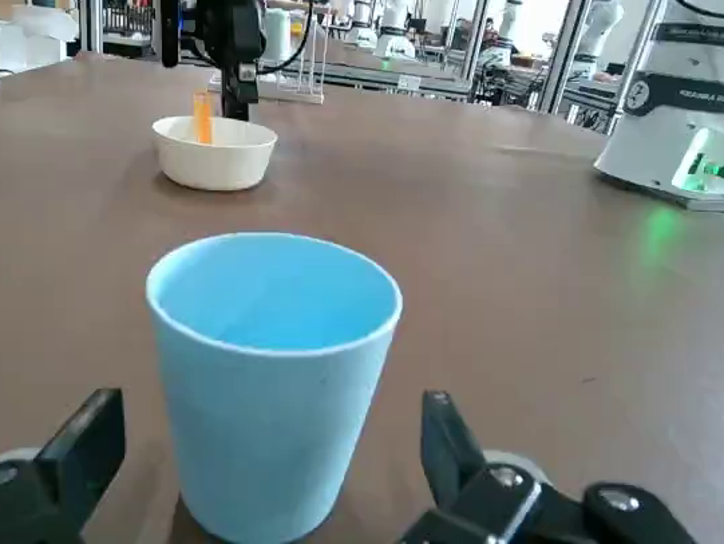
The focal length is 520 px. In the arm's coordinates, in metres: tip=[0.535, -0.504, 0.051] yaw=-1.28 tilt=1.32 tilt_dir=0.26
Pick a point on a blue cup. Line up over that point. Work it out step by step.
Blue cup: pixel (275, 398)
Spot straight below the gripper: (261, 526)
Gap right in the picture: about -0.001 m
Gap up in the picture: about -0.017 m, after correcting for the viewing angle (in raw pixels, the point is above the landing spot)
Picture right, in the arm's axes = (cos(yaw), sin(yaw)) = (cos(-1.28), sin(-1.28)) = (0.287, -0.958)
Picture up, in the arm's axes = (-sin(yaw), cos(yaw)) = (0.958, 0.287)
Move = gap right * picture right + gap up * picture up = -0.001 * (0.287, -0.958) + (-0.017) * (0.958, 0.287) = (-0.017, -0.004) m
New position = tip + move = (0.535, -0.504) + (-0.017, -0.004) = (0.518, -0.508) m
Length of the move = sqrt((-0.017)^2 + (-0.004)^2) = 0.017 m
Already lined up (within 0.02 m)? 0.017 < 0.02, so yes
